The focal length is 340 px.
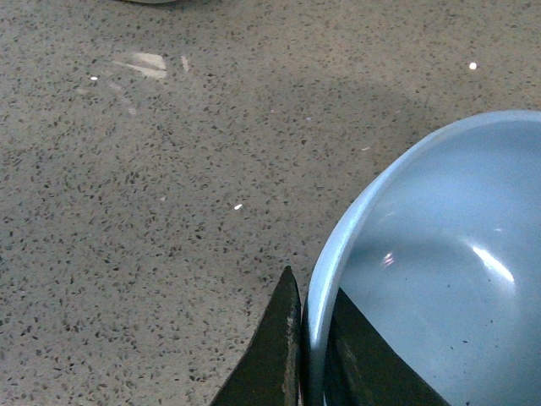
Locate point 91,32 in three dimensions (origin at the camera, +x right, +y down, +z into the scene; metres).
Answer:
(-0.106, -0.104, 0.198)

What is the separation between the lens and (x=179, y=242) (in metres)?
0.170

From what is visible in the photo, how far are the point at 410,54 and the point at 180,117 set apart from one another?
0.484 feet

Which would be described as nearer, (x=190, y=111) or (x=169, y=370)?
(x=169, y=370)

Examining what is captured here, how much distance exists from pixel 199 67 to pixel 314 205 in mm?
105

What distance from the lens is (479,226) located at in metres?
0.127

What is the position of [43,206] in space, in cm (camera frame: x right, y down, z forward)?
(-11.5, -0.1, 17.0)

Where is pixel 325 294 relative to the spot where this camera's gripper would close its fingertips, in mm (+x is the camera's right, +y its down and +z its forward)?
(3, -2, -28)

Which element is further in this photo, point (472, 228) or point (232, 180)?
point (232, 180)

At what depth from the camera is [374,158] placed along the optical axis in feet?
0.623

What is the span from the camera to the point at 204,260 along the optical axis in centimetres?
16.9

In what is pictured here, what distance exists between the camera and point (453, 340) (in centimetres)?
12.7

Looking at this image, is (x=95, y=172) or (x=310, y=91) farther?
(x=310, y=91)

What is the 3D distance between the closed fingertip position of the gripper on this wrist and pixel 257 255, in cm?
7.1

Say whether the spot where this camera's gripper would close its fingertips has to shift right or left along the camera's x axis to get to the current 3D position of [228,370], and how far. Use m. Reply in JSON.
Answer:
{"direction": "left", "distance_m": 0.028}

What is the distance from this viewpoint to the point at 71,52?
0.637ft

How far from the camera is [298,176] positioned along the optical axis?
0.604 ft

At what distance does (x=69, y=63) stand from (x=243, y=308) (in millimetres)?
169

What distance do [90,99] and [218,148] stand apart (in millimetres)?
78

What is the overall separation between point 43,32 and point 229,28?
0.356ft

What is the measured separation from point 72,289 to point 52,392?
0.045 meters

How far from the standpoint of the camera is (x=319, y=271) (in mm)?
81

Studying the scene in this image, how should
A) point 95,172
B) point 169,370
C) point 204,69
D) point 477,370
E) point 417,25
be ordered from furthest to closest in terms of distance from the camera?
1. point 417,25
2. point 204,69
3. point 95,172
4. point 169,370
5. point 477,370

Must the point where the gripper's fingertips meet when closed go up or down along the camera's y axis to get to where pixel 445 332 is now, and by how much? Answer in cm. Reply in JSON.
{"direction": "down", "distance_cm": 2.6}

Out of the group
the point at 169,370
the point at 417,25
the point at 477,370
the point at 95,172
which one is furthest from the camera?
the point at 417,25

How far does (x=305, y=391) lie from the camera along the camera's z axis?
7.3cm

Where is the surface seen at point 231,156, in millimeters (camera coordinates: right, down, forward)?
(-21, -28, 184)
